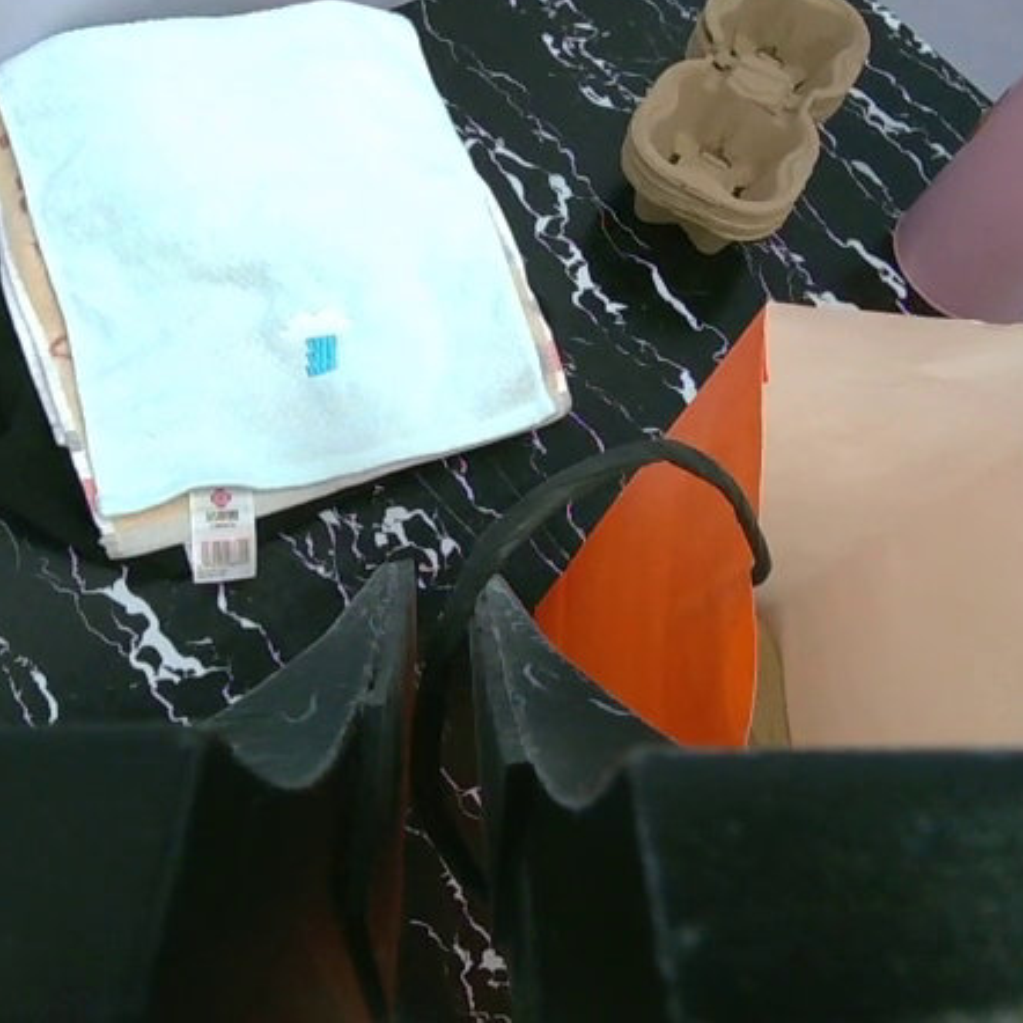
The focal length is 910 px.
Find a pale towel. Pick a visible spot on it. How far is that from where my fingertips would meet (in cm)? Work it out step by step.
Where the fingertips would meet: at (447, 593), depth ≈ 14.9 cm
Pale towel: at (253, 188), depth ≈ 47.3 cm
Forward = object depth - fingertip depth = 47.3 - 14.9 = 32.4 cm
Right of the fingertips ≈ -10.6 cm
Down from the fingertips ≈ -17.0 cm
Total distance = sqrt(forward^2 + right^2 + down^2) = sqrt(32.4^2 + (-10.6)^2 + (-17.0)^2) = 38.1 cm
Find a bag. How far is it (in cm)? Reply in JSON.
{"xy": [977, 489], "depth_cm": 28.6}
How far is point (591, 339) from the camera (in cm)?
53.1
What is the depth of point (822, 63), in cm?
59.0
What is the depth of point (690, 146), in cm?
57.2
